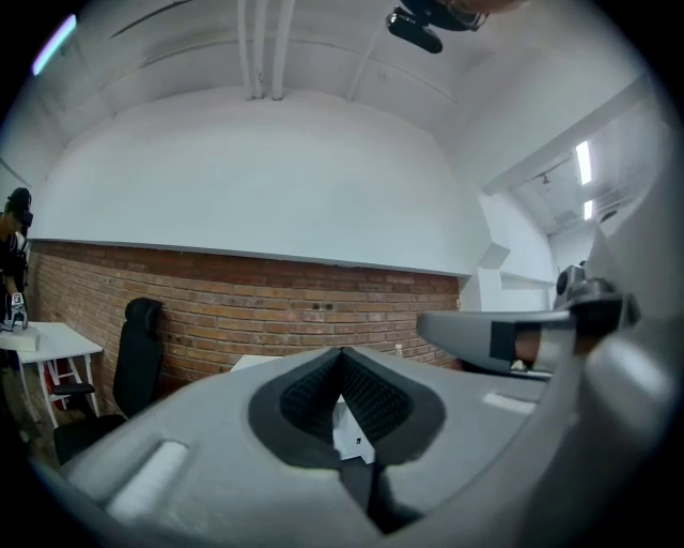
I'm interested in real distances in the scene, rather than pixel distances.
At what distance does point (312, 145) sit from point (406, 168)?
726 mm

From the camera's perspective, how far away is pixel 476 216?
40.23 inches

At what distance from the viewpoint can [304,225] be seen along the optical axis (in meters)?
0.756

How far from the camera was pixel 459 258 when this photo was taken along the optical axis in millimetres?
1046

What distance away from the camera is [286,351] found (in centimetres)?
74.4

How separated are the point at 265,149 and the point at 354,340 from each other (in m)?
1.247

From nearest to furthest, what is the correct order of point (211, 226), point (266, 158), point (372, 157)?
point (211, 226) < point (266, 158) < point (372, 157)

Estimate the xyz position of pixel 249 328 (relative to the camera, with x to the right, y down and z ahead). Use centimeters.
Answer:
(-46.2, 27.7, 71.5)

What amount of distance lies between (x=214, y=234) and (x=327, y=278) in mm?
609

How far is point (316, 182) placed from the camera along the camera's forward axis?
0.826 m

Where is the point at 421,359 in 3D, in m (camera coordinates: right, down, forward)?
(0.537, 0.587, 0.951)

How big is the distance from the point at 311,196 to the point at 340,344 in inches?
31.78

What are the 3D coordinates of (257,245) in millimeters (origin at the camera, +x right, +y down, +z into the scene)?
(-385, -122, 674)

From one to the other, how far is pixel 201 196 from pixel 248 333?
2.451 ft

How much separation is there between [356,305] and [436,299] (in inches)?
25.19

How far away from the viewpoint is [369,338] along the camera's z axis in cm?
88.0

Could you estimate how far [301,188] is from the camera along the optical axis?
792 mm

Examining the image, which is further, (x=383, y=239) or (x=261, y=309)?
(x=383, y=239)

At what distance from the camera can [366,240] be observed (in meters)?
0.838

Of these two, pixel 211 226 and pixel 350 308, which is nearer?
pixel 211 226

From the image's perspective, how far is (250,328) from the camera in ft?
2.352

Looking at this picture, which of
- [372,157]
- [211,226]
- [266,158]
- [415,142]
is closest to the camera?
[211,226]

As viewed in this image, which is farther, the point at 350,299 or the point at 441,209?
the point at 441,209
